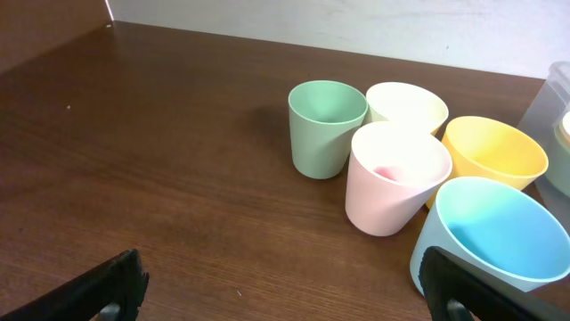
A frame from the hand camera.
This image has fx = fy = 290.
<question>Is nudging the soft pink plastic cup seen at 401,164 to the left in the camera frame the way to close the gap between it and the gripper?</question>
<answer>yes</answer>
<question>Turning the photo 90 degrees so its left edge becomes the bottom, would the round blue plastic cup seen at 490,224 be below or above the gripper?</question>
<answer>above</answer>
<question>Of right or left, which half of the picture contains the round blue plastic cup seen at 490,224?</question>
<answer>right</answer>
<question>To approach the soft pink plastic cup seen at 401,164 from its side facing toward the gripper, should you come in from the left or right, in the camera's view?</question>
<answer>left</answer>
